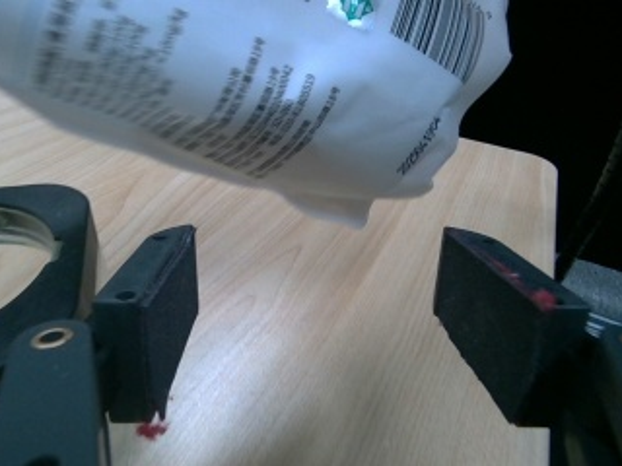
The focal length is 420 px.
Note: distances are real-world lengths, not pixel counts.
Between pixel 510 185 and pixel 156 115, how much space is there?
29.8 cm

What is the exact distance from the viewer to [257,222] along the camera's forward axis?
264mm

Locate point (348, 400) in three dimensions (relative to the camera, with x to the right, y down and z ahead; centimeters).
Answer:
(1.5, 6.8, 17.1)

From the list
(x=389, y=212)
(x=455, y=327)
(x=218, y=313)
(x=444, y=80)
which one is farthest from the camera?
(x=389, y=212)

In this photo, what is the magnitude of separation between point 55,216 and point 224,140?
0.054 m

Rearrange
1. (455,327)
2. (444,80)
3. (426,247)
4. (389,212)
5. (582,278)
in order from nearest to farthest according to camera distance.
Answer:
(455,327) < (444,80) < (426,247) < (389,212) < (582,278)

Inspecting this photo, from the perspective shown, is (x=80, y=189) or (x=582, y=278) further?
(x=582, y=278)

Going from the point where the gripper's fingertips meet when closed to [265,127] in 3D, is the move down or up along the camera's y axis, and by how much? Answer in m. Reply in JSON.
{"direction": "up", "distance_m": 0.035}

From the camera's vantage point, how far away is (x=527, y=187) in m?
0.331

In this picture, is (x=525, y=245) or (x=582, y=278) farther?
(x=582, y=278)

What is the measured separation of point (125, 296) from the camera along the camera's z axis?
0.227 ft

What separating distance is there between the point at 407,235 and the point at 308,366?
0.391ft

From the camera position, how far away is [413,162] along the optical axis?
0.129m

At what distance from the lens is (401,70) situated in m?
0.113

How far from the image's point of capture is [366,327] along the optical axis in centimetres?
20.4

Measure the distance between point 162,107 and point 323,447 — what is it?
0.423 ft

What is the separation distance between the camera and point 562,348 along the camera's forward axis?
71mm

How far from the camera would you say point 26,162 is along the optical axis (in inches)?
11.69

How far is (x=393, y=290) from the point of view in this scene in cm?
22.7

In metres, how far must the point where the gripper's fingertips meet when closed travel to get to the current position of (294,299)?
0.103

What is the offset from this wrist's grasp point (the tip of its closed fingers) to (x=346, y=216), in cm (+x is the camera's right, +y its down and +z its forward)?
(1.2, -1.3, 3.5)

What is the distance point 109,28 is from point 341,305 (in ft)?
0.531

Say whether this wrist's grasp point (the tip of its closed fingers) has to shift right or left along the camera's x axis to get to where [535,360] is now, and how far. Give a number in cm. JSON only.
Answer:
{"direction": "right", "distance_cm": 3.6}

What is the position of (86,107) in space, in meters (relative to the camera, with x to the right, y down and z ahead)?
(-0.052, -0.029, 0.093)

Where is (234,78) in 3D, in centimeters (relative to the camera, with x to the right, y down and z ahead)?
(-1.8, -3.7, 9.8)

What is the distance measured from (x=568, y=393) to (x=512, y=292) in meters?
0.018

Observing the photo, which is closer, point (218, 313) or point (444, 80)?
point (444, 80)
